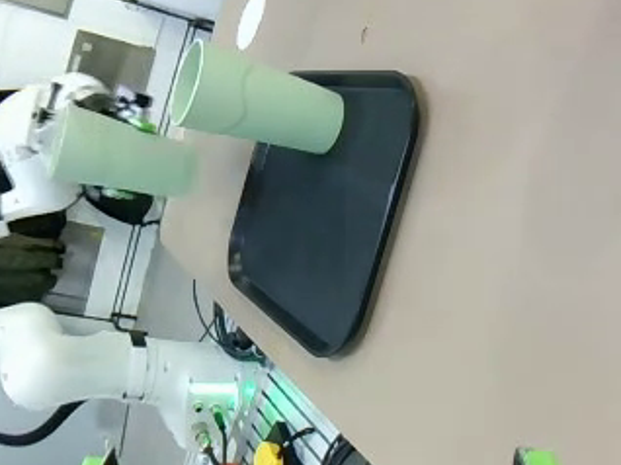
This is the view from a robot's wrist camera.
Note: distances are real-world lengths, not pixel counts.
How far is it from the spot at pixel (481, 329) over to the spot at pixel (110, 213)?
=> 403.7 cm
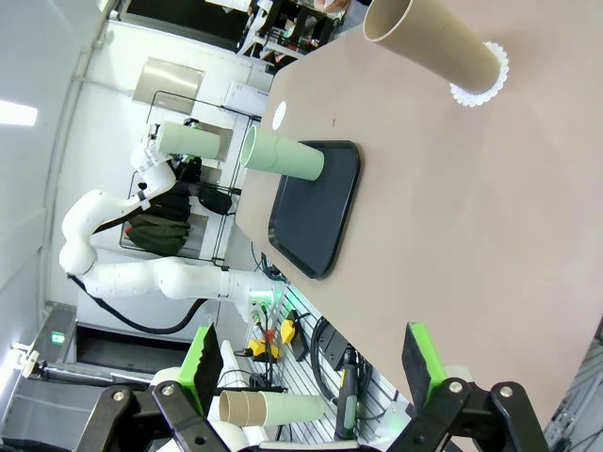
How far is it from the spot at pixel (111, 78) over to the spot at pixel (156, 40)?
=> 75.8 cm
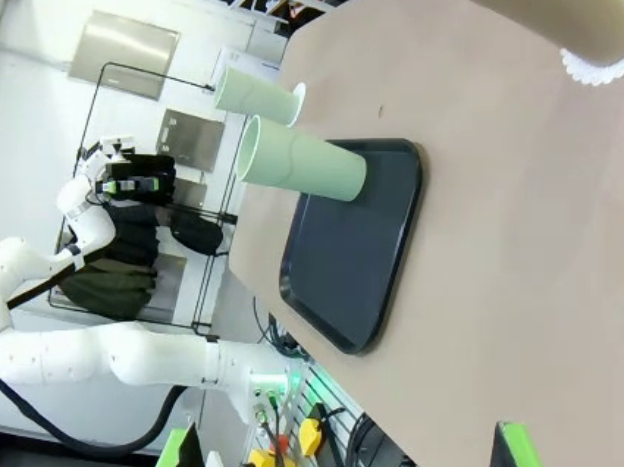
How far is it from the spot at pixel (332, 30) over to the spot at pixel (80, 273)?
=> 363.4 cm
